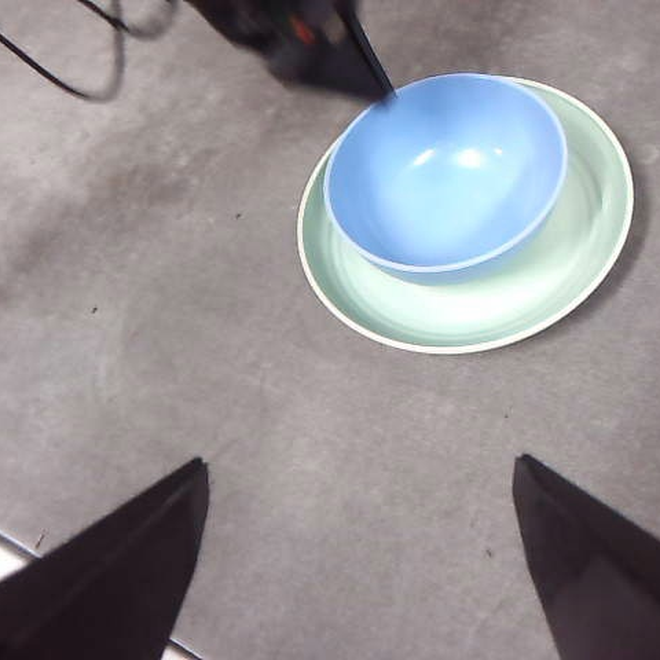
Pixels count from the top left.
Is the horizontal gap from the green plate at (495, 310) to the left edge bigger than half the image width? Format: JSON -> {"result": "yes"}
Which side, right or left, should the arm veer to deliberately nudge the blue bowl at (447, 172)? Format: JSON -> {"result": "right"}
